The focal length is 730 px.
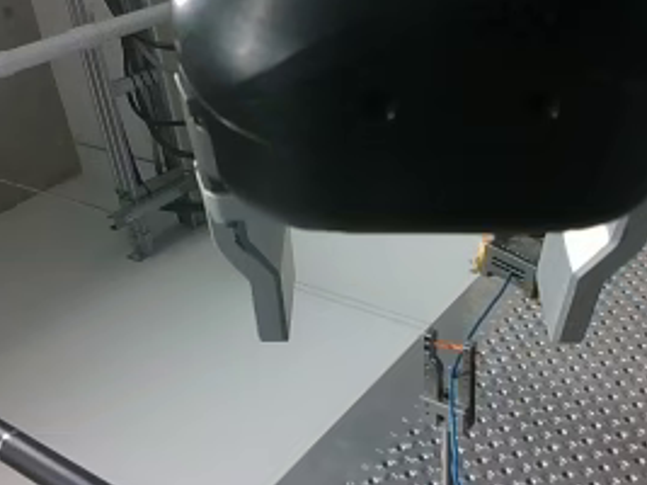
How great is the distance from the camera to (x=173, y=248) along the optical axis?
2357 millimetres

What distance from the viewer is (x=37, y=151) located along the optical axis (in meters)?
2.750

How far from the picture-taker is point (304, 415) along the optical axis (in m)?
1.632

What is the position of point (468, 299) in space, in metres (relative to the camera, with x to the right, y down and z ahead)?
(0.149, 0.058, 0.748)

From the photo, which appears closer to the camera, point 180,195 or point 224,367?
point 224,367

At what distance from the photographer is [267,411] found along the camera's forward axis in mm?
1661

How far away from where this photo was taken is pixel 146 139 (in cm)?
232.9

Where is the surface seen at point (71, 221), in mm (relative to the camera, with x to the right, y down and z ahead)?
(-863, -69, 2595)

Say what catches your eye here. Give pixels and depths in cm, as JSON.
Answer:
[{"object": "clip post", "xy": [444, 384], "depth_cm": 43.8}]

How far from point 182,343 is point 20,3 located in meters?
1.409

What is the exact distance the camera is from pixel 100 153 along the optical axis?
2.782m

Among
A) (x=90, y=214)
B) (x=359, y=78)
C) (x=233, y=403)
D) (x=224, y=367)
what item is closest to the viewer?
(x=359, y=78)

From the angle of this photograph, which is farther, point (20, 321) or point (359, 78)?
point (20, 321)

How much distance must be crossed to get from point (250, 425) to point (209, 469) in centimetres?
14.2

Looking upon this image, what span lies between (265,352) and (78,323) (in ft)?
1.826

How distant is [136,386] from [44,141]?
1.332m

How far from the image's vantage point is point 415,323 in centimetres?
186.0

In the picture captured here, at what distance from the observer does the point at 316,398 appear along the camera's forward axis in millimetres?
1677
